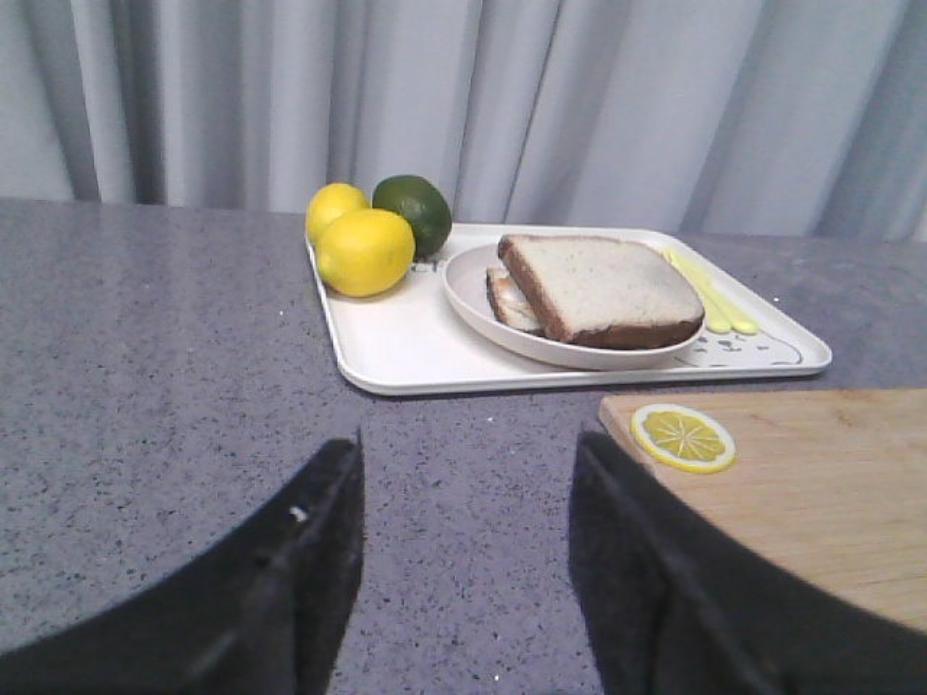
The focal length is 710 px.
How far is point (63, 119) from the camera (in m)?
0.62
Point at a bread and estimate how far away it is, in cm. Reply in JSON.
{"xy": [597, 290], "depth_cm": 50.0}
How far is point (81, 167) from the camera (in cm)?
64.1
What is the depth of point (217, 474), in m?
0.35
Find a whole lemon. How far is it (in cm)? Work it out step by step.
Position in the image: (365, 252)
Edge pixels: (315, 252), (413, 252)
Size in pixels = 413 - 315 = 98 px
Physical size ≈ 7.5 cm
Distance = focal length · physical size / size in pixels = 710 · 7.5 / 98 = 54.3 cm
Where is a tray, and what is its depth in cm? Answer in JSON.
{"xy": [400, 340], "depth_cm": 49.4}
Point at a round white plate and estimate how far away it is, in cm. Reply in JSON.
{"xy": [465, 271], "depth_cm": 59.6}
